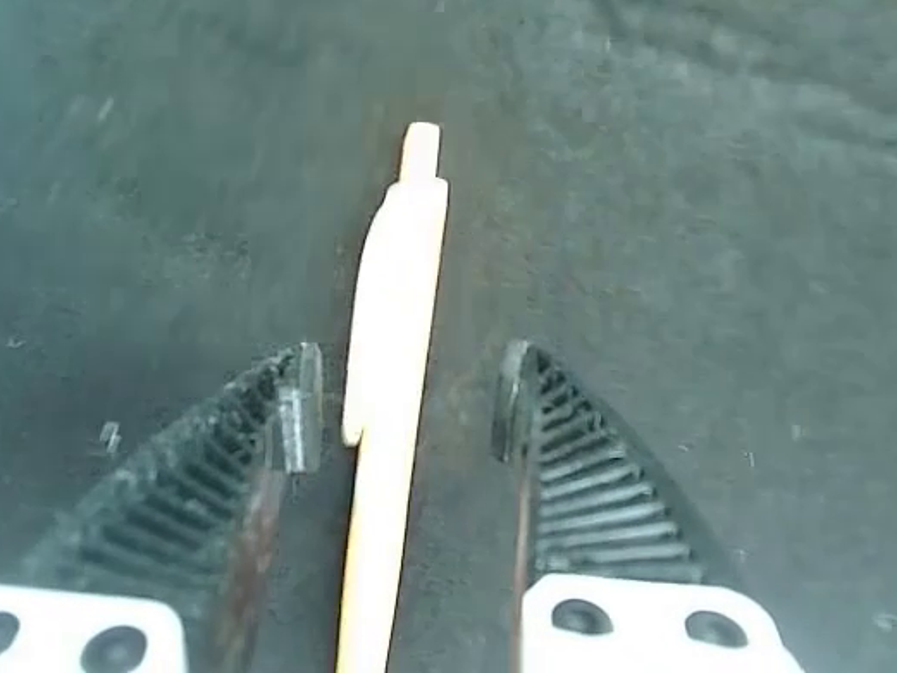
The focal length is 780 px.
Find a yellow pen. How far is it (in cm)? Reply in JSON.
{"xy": [388, 277], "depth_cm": 15.7}
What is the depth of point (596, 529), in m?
0.090
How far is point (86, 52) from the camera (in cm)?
15.4
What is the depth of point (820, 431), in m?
0.183
